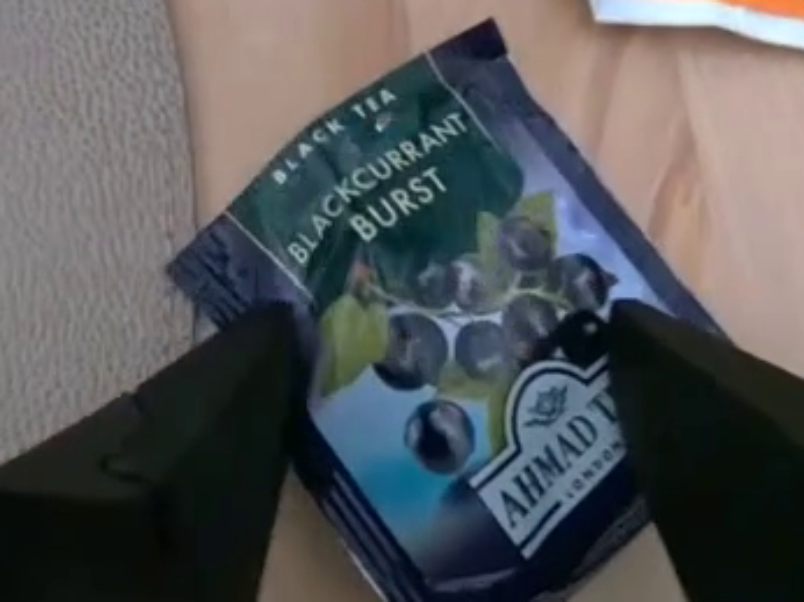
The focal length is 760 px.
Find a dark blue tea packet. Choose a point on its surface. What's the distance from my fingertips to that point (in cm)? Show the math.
Where the fingertips would meet: pixel (456, 341), depth ≈ 11.0 cm
Dark blue tea packet: pixel (431, 224), depth ≈ 10.9 cm
Forward = object depth − fingertip depth = 10.9 − 11.0 = -0.1 cm
Right of the fingertips ≈ -0.4 cm
Down from the fingertips ≈ -1.7 cm
Straight-line distance = √(forward² + right² + down²) = √((-0.1)² + (-0.4)² + (-1.7)²) = 1.7 cm
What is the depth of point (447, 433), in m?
0.105
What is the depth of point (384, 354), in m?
0.106
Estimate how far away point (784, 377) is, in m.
0.078
